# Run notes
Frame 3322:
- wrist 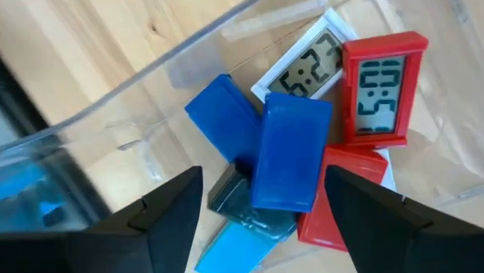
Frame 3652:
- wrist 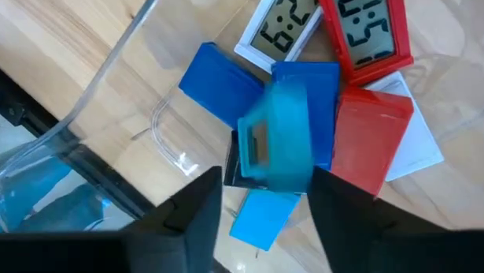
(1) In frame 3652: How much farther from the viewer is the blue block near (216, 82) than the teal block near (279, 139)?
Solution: 2.3 in
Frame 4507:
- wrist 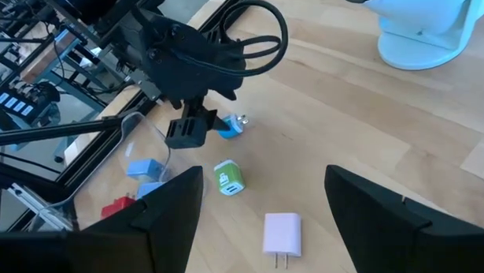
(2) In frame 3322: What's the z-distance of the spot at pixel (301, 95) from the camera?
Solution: 6.0 in
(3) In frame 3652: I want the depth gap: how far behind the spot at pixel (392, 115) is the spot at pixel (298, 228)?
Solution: 3.4 in
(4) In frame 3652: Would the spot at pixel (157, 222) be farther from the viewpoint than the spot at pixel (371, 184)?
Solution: no
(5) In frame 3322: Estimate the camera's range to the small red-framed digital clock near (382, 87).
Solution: 5.2 in
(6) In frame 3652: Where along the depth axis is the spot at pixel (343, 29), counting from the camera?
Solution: 5.0 in
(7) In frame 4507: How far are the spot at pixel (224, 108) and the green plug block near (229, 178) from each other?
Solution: 6.7 in
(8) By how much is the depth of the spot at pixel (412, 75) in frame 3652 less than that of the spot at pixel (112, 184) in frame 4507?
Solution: 15.1 in
